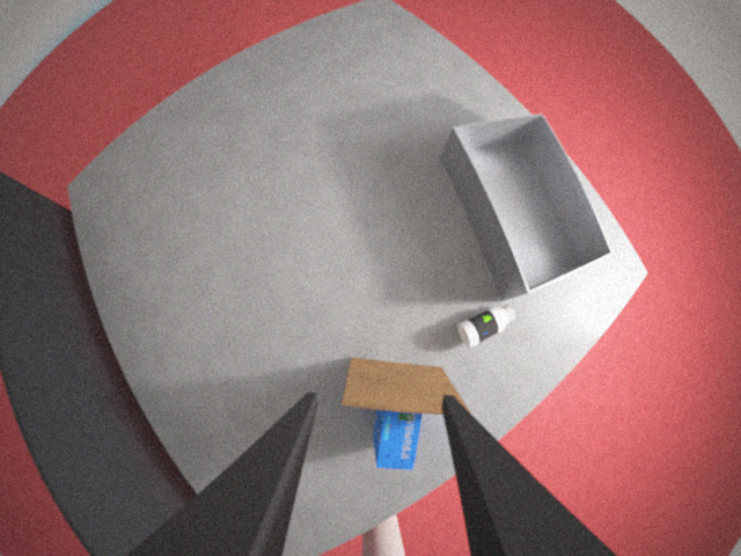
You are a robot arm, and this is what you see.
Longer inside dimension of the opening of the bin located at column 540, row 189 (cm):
30.0
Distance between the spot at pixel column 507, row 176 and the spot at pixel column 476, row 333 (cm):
33.5
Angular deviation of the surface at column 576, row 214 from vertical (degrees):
0
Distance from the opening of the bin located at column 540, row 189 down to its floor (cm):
10.3
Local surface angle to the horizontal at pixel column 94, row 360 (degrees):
90
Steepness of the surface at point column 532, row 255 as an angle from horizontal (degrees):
0
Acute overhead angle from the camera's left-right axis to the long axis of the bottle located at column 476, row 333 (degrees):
23
